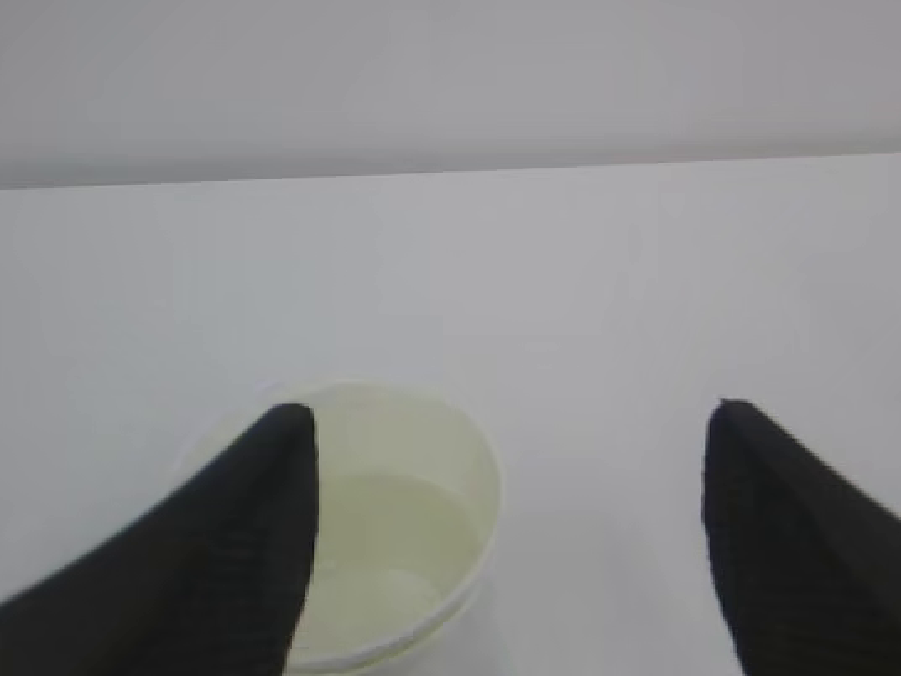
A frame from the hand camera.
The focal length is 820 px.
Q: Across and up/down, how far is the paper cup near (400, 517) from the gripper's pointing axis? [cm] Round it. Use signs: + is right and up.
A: -3, -8
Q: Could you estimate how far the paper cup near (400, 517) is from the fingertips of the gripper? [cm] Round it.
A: 12
